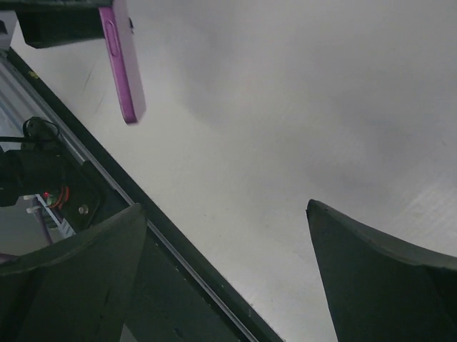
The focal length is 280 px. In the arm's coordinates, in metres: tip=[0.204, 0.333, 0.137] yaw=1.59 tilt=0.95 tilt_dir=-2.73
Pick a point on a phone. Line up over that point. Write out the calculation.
Phone: pixel (116, 23)
Going straight down, the gripper lands at: (291, 189)
Error right in the image ≈ -0.060 m
Error up in the image ≈ 0.103 m
Image right, in the arm's axes = (cos(yaw), sin(yaw)) = (cos(1.59), sin(1.59)) = (-0.019, 1.000)
Image up, in the arm's axes = (-sin(yaw), cos(yaw)) = (-1.000, -0.019)
Move = error right · image right + error up · image up = -0.060 · (-0.019, 1.000) + 0.103 · (-1.000, -0.019) = (-0.102, -0.062) m
New position = tip + move = (0.204, 0.333) + (-0.102, -0.062) = (0.102, 0.271) m
Length of the move = √((-0.102)² + (-0.062)²) = 0.119 m
Already lined up (within 0.02 m)? 0.119 ≥ 0.02, so no
